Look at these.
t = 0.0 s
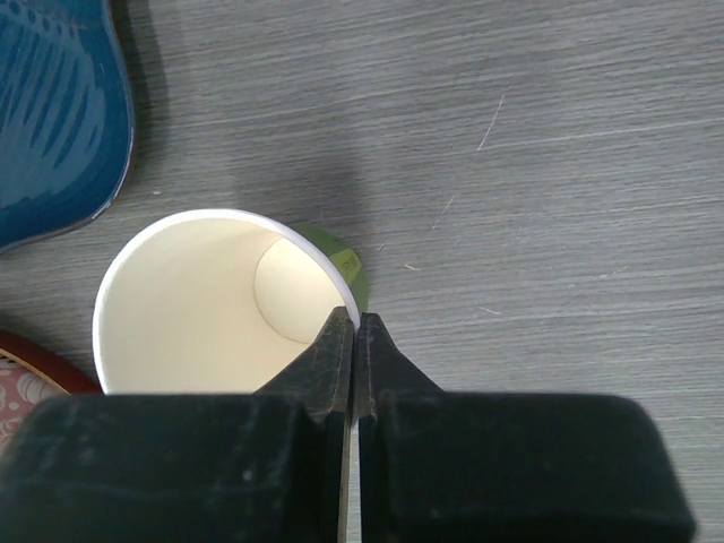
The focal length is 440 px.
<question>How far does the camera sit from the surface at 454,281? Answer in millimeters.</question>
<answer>Around 234 millimetres.</answer>
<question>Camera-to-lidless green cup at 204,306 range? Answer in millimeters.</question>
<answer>That's 182 millimetres.</answer>
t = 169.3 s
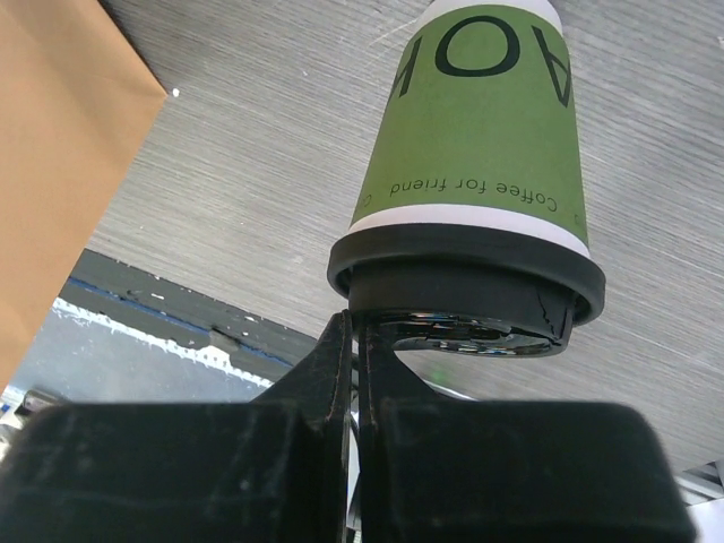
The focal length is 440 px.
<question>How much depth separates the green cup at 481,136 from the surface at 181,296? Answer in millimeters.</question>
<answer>Roughly 286 millimetres.</answer>
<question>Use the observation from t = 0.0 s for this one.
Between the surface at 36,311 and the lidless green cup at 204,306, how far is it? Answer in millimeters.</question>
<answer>approx 152 millimetres</answer>
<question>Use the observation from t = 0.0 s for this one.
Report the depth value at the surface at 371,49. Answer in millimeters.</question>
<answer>The camera is 212 millimetres from the surface at 371,49.</answer>
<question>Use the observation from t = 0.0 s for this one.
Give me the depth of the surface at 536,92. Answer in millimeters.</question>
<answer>Maybe 210 millimetres.</answer>
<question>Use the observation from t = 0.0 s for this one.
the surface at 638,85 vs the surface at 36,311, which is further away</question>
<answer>Farther: the surface at 36,311</answer>
